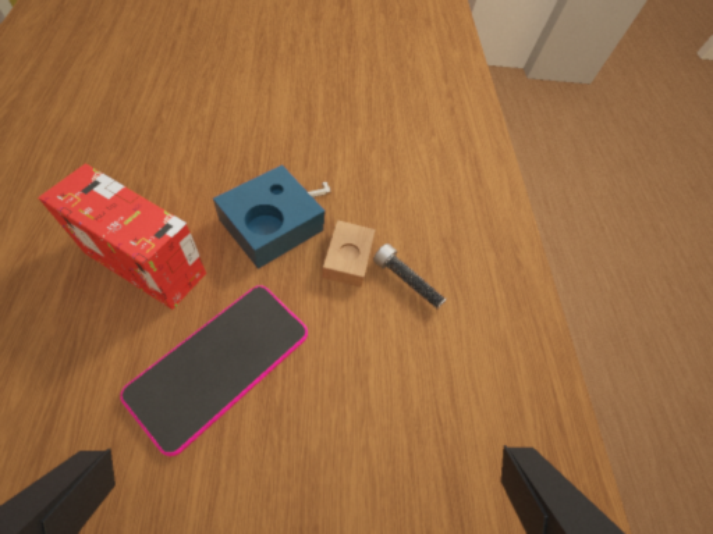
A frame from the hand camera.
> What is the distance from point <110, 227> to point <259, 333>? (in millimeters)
150
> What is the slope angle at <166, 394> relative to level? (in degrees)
0
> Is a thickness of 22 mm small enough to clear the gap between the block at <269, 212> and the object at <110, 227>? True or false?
true
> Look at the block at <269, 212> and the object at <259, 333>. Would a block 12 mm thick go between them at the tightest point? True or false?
true
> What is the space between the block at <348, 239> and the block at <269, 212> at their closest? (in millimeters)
13
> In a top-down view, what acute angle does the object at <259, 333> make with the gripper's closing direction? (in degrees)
46
